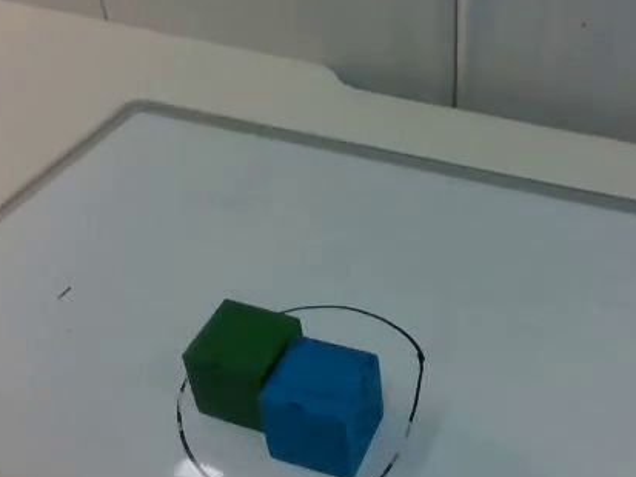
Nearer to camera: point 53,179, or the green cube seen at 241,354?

The green cube seen at 241,354 is closest.

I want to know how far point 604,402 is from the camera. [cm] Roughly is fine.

About 52 cm from the camera.

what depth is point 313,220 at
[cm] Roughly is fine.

Roughly 68 cm from the viewpoint.

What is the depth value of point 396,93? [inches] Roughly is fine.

It's 34 in away.

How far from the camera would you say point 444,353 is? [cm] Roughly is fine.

Estimated at 56 cm.

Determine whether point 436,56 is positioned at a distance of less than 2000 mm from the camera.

Yes.

